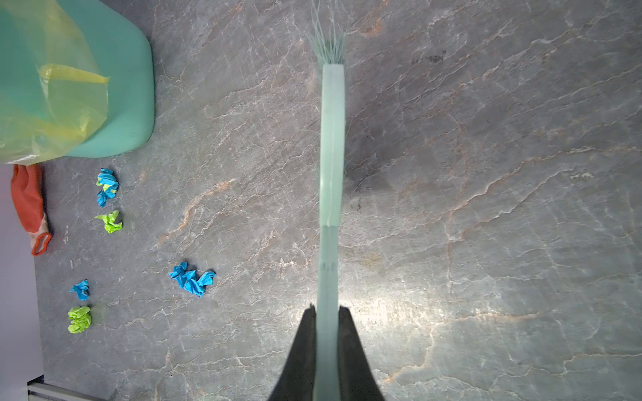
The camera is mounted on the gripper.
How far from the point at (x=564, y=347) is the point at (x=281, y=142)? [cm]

Somewhere around 29.5 centimeters.

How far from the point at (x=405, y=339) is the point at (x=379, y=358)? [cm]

Somewhere around 3.4 centimeters.

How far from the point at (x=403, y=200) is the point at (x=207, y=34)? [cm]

Somewhere around 32.3 centimeters.

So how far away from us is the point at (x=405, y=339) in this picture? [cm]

Approximately 20.9 centimeters.

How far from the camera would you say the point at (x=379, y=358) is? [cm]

Roughly 21.8 centimeters from the viewpoint.

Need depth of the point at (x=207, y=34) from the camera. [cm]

Approximately 30.1 centimeters.

